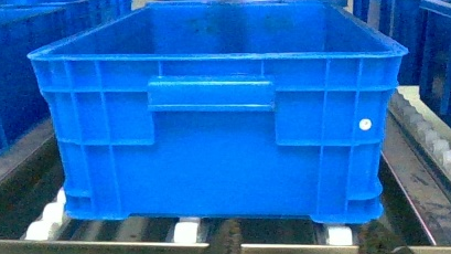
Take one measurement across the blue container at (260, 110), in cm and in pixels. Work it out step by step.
Actual size: about 29.1 cm
Edge pixels: (51, 107), (385, 112)
Size in pixels = sqrt((385 - 51)^2 + (112 - 107)^2) = 334 px
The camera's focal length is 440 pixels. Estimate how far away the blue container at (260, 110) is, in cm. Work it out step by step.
Distance from the camera = focal length * actual size / size in pixels = 440 * 29.1 / 334 = 38.3 cm
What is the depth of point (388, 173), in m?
0.494
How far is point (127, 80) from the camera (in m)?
0.369
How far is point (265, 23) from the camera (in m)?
0.756
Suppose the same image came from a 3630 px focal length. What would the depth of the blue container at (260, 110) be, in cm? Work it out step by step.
Distance from the camera = focal length * actual size / size in pixels = 3630 * 29.1 / 334 = 316.3 cm
